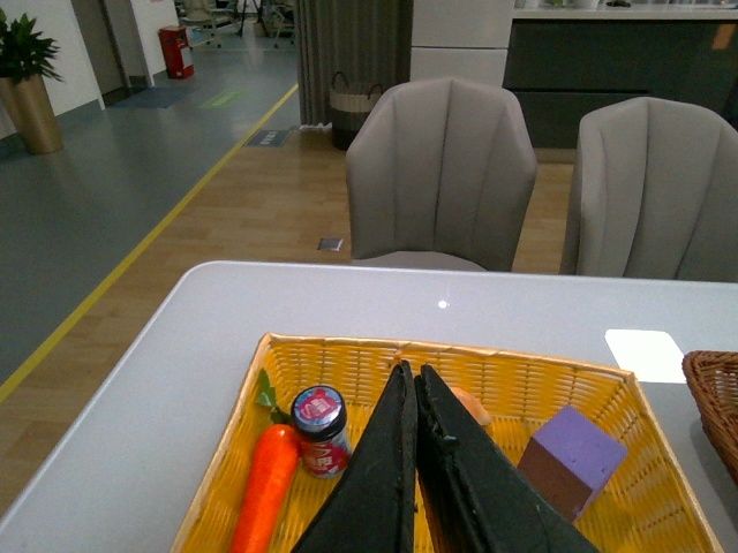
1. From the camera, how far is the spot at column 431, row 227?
The depth is 1058 mm.
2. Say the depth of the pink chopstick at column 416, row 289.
I can't tell, because I don't see any pink chopstick.
